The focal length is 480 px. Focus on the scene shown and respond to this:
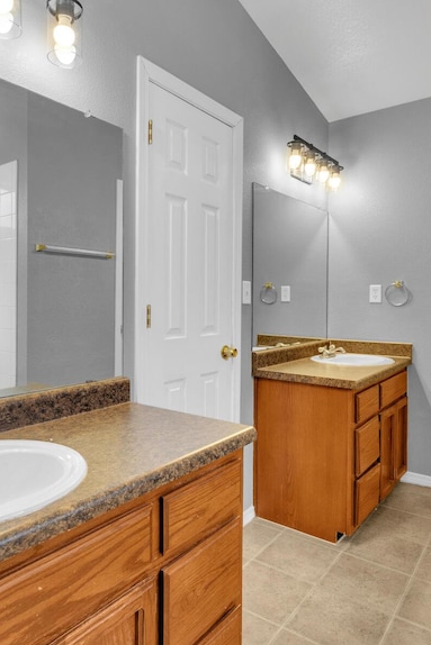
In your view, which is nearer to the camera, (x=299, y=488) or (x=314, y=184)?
(x=299, y=488)

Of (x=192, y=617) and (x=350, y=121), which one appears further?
(x=350, y=121)

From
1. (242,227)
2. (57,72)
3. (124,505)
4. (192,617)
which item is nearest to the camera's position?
(124,505)

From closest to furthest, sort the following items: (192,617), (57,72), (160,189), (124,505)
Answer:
(124,505)
(192,617)
(57,72)
(160,189)

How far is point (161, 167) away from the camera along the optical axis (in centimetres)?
192

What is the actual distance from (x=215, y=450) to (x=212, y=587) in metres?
0.37

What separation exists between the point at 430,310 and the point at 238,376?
4.70 feet

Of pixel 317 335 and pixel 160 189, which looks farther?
pixel 317 335

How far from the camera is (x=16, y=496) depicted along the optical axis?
3.36 ft

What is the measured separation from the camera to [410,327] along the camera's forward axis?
3.15m

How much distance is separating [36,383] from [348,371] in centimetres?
172

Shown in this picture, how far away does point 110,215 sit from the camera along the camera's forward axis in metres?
1.68

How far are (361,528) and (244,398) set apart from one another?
905 mm

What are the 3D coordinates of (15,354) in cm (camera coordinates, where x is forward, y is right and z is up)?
(137, -58, -9)

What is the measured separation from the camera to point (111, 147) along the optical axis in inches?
65.7

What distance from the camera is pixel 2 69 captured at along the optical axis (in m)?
1.31

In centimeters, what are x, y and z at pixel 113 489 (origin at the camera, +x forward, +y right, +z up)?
(92, -19, -31)

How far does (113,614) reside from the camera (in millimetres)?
962

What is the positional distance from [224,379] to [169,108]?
1267 mm

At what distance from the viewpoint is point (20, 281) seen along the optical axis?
1380 mm

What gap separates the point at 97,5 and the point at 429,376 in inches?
107

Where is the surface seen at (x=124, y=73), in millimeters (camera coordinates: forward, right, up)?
(1717, -339, 927)

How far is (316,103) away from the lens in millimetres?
3201
